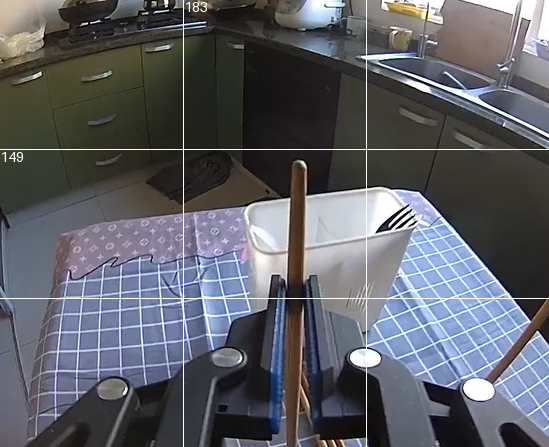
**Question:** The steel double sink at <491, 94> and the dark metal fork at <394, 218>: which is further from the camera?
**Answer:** The steel double sink.

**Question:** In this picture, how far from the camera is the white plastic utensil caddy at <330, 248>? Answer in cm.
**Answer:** 27.9 centimetres.

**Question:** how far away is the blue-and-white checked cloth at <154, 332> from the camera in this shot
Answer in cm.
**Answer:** 38.3 centimetres.

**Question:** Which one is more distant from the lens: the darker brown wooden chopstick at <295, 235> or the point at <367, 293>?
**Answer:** The point at <367, 293>.

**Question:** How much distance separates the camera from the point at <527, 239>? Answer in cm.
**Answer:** 76.9 centimetres.

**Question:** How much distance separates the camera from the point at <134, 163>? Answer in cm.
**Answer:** 181.6 centimetres.

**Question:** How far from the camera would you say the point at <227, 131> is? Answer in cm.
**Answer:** 193.0 centimetres.

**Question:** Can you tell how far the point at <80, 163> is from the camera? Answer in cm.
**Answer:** 162.2 centimetres.

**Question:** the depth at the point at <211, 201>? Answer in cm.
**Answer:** 180.6 centimetres.

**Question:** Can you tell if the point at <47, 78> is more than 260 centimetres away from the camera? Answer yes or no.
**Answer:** No.

